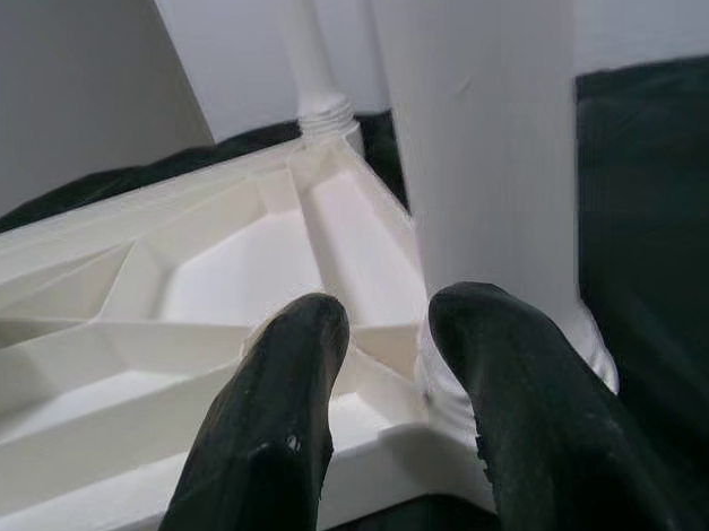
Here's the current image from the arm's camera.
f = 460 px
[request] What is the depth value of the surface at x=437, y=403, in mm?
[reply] 127 mm
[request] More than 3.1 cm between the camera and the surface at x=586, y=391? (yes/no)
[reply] yes
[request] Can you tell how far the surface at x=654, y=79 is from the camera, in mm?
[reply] 419 mm
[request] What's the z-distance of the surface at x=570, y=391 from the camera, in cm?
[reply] 6.1 cm
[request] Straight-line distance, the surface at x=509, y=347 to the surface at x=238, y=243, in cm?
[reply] 29.8 cm
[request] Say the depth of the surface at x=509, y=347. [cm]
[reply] 7.2 cm
